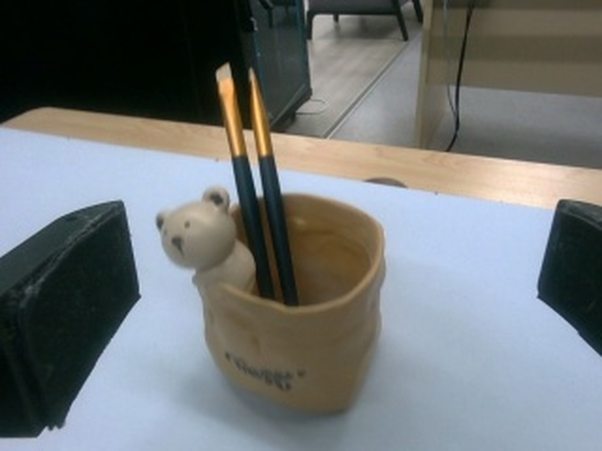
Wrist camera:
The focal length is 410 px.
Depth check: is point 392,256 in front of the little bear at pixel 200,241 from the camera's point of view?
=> no
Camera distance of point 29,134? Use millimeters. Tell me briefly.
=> Point 29,134 sits 487 millimeters from the camera.
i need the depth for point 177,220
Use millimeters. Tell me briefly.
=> The camera sees point 177,220 at a depth of 147 millimeters.
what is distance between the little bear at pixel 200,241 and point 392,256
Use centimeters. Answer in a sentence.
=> A straight line from the little bear at pixel 200,241 to point 392,256 would be 15.5 centimeters long.
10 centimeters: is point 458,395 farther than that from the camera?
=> yes
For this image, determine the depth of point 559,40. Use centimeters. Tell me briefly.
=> Point 559,40 appears at a camera distance of 119.1 centimeters.
